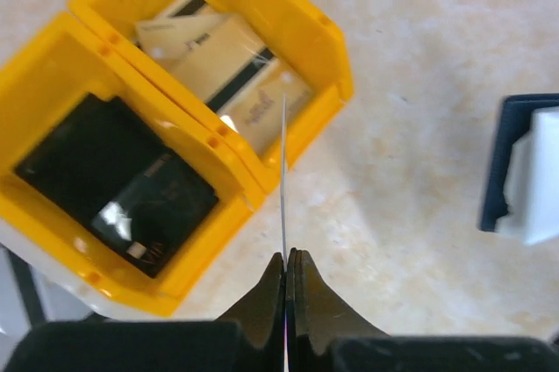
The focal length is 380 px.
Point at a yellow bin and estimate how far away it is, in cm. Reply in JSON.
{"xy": [12, 91], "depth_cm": 22.8}
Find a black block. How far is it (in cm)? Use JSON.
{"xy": [116, 197], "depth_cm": 29.6}
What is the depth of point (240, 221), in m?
0.295
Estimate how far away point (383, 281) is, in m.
0.361
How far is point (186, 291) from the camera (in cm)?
28.3
